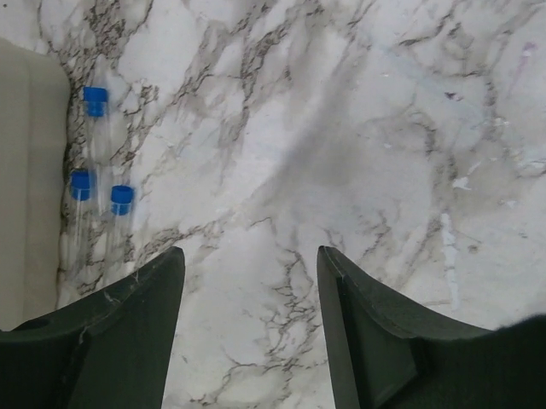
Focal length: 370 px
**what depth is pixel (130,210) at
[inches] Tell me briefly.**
Pixel (130,210) sits 9.6 inches from the camera.

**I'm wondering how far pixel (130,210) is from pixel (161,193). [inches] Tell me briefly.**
Pixel (130,210) lies at a distance from pixel (161,193) of about 1.0 inches.

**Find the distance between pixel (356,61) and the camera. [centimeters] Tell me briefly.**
The camera is separated from pixel (356,61) by 19.5 centimeters.

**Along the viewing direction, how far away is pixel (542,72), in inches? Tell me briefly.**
Pixel (542,72) sits 7.0 inches from the camera.

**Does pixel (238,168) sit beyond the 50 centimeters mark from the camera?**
No.

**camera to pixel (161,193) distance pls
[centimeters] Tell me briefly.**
Pixel (161,193) has a depth from the camera of 23.7 centimeters.

